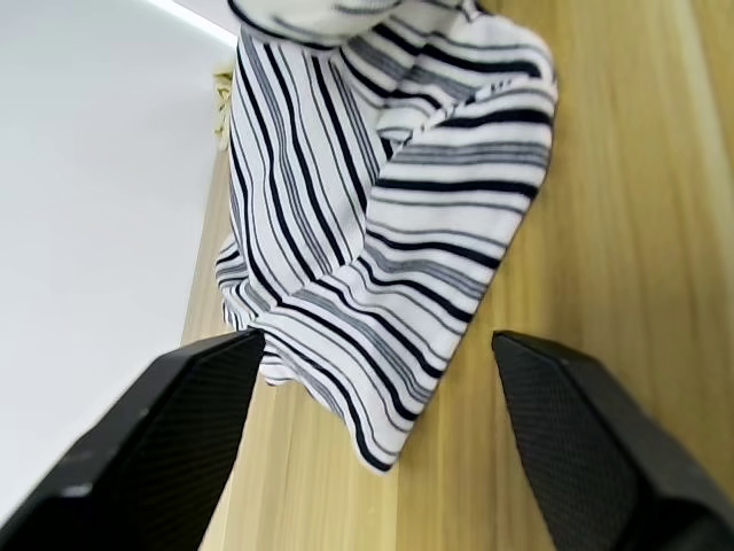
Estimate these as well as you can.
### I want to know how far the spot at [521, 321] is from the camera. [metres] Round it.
0.11 metres.

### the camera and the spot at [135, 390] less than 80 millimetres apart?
Yes.

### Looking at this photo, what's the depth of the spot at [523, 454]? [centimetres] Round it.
8 centimetres.

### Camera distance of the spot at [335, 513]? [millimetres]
180 millimetres.

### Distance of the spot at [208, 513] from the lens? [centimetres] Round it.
7 centimetres.

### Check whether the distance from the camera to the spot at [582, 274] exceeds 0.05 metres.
Yes.

